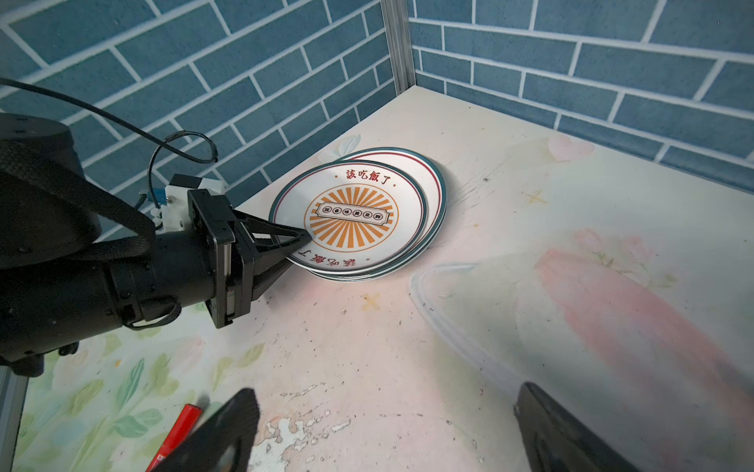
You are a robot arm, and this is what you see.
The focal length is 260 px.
Only counting the approach direction, the top plate at (351, 212) is forward of the fingertip plane by 26 cm.
The lateral shift required before the jaws line up with the top plate at (351, 212) is 4 cm to the left.
